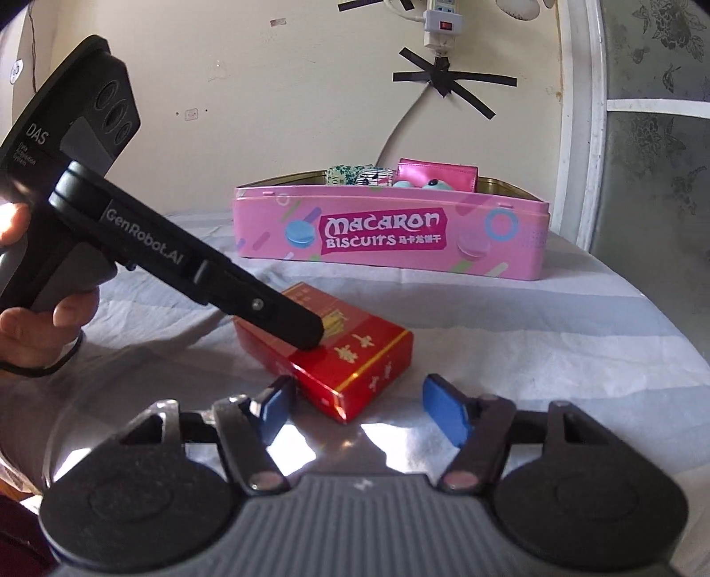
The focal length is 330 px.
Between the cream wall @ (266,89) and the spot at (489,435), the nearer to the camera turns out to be the spot at (489,435).
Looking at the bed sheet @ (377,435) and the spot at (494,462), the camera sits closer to the spot at (494,462).
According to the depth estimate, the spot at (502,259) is 0.26 metres from the camera.
